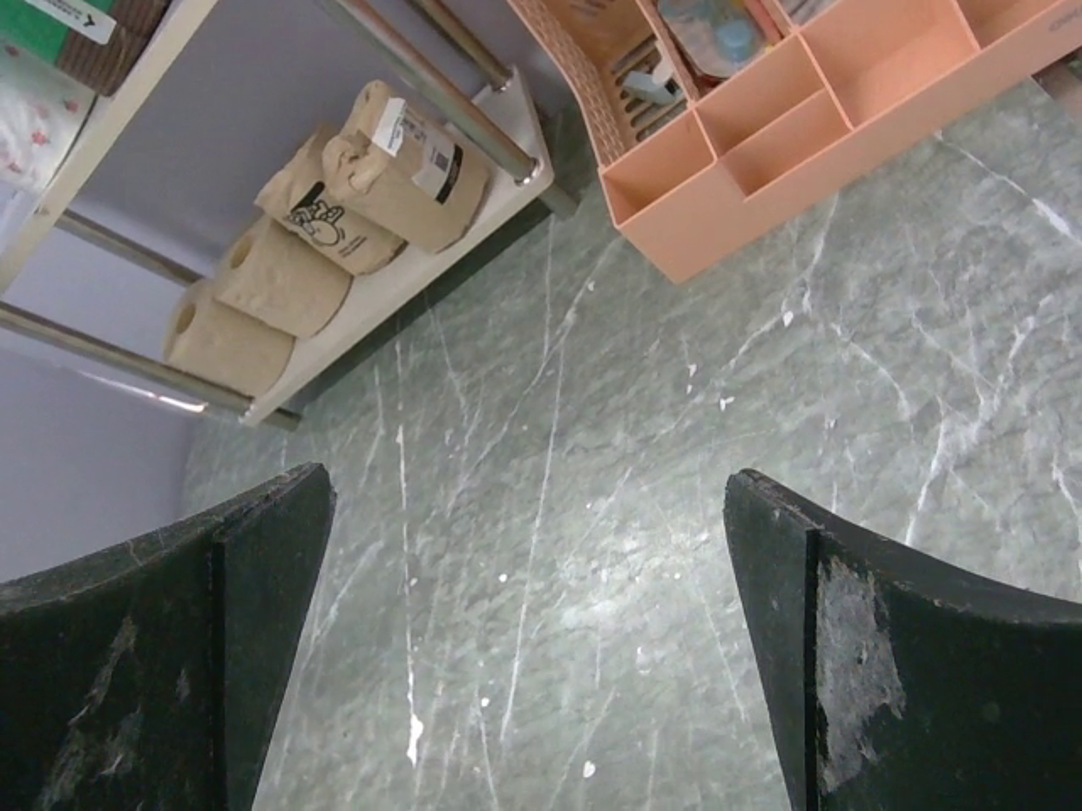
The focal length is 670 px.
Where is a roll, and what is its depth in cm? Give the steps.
Location: (220, 345)
Edges: (174, 312), (276, 380)
Apparent size = sqrt((276 - 174)^2 + (380 - 312)^2) = 123 px
True size ≈ 13.9 cm
Distance = focal length * true size / apparent size = 670 * 13.9 / 123 = 75.7 cm
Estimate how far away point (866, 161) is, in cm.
46.1
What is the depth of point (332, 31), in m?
0.666
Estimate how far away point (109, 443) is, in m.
0.992
